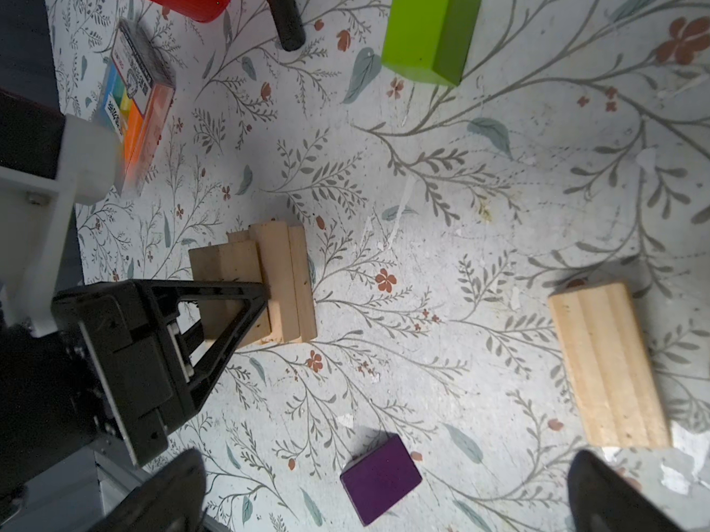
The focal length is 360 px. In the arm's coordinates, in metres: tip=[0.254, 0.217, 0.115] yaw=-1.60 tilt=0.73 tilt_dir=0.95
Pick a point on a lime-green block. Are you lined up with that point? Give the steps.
Lime-green block: pixel (435, 6)
Going straight down, the gripper lands at: (512, 356)
Error right in the picture ~ -0.025 m
Error up in the picture ~ 0.146 m
Picture right, in the arm's axes = (cos(yaw), sin(yaw)) = (cos(-1.60), sin(-1.60)) = (-0.029, -1.000)
Picture up, in the arm's axes = (-sin(yaw), cos(yaw)) = (1.000, -0.029)
Move = error right * picture right + error up * picture up = -0.025 * (-0.029, -1.000) + 0.146 * (1.000, -0.029) = (0.147, 0.021) m
Goal = tip + move = (0.254, 0.217) + (0.147, 0.021) = (0.401, 0.238) m
Distance to move = sqrt(0.147**2 + 0.021**2) = 0.148 m
Lined up (within 0.02 m)? 0.148 >= 0.02, so no
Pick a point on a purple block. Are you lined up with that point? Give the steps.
Purple block: pixel (380, 485)
Going straight down, the gripper lands at: (512, 356)
Error right in the picture ~ -0.070 m
Error up in the picture ~ -0.083 m
Picture right, in the arm's axes = (cos(yaw), sin(yaw)) = (cos(-1.60), sin(-1.60)) = (-0.029, -1.000)
Picture up, in the arm's axes = (-sin(yaw), cos(yaw)) = (1.000, -0.029)
Move = error right * picture right + error up * picture up = -0.070 * (-0.029, -1.000) + (-0.083) * (1.000, -0.029) = (-0.081, 0.072) m
Goal = tip + move = (0.254, 0.217) + (-0.081, 0.072) = (0.173, 0.289) m
Distance to move = sqrt((-0.081)**2 + 0.072**2) = 0.108 m
Lined up (within 0.02 m)? 0.108 >= 0.02, so no
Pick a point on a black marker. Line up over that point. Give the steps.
Black marker: pixel (280, 1)
Going straight down, the gripper lands at: (512, 356)
Error right in the picture ~ -0.144 m
Error up in the picture ~ 0.193 m
Picture right, in the arm's axes = (cos(yaw), sin(yaw)) = (cos(-1.60), sin(-1.60)) = (-0.029, -1.000)
Picture up, in the arm's axes = (-sin(yaw), cos(yaw)) = (1.000, -0.029)
Move = error right * picture right + error up * picture up = -0.144 * (-0.029, -1.000) + 0.193 * (1.000, -0.029) = (0.197, 0.138) m
Goal = tip + move = (0.254, 0.217) + (0.197, 0.138) = (0.451, 0.355) m
Distance to move = sqrt(0.197**2 + 0.138**2) = 0.241 m
Lined up to begin with (within 0.02 m)? 0.241 >= 0.02, so no
